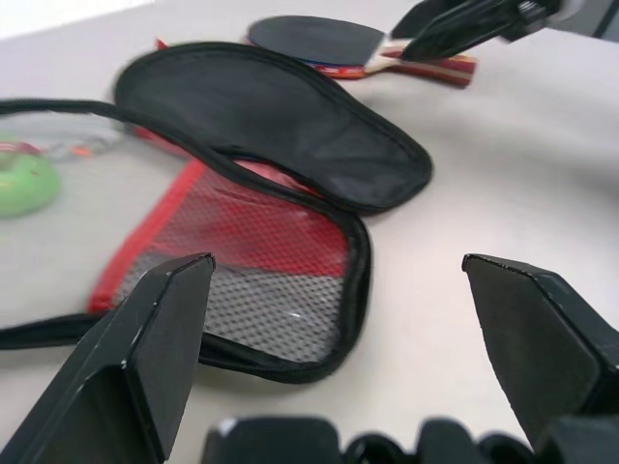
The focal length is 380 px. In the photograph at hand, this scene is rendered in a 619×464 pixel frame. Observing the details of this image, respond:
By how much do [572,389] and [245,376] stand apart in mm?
129

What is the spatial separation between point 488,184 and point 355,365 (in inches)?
7.18

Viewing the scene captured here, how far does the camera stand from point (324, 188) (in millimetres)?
228

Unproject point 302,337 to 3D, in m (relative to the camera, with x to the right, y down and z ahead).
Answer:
(-0.003, 0.048, 0.175)

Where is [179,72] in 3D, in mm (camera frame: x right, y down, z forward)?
(-114, -143, 334)

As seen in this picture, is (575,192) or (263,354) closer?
(263,354)

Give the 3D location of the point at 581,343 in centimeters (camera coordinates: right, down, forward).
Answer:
(4.5, 1.8, 6.2)

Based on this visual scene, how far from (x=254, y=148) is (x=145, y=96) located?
11.6 centimetres

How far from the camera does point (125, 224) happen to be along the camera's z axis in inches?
8.62

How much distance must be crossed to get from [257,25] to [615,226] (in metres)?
0.40

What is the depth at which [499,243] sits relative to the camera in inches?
9.41

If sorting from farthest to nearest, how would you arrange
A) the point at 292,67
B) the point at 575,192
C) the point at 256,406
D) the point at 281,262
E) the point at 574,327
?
the point at 292,67
the point at 575,192
the point at 281,262
the point at 256,406
the point at 574,327

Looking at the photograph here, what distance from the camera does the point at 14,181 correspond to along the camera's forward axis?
21.9 centimetres

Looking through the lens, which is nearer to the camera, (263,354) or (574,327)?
(574,327)

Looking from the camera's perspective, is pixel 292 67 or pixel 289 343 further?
pixel 292 67

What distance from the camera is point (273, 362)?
158mm

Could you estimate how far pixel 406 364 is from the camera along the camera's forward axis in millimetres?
176

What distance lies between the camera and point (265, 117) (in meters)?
0.30

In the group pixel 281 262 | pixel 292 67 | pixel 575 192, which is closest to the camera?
pixel 281 262

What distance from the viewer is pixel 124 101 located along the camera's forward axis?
0.29 m

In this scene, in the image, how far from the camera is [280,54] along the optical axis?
37.6 centimetres

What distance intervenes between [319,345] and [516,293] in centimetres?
10.8

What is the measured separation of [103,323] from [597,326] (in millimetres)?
85
